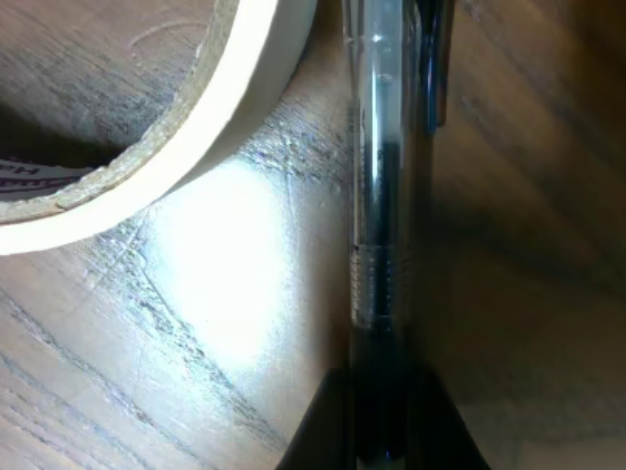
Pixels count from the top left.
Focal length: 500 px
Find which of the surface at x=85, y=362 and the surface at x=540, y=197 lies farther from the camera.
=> surface at x=85, y=362
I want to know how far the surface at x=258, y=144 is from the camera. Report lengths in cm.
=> 8.7
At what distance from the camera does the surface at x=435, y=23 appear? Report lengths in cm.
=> 7.3
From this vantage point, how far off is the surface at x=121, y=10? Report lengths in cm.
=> 8.3
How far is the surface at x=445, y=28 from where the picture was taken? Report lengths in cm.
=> 7.4
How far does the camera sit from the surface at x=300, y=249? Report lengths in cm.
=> 9.2
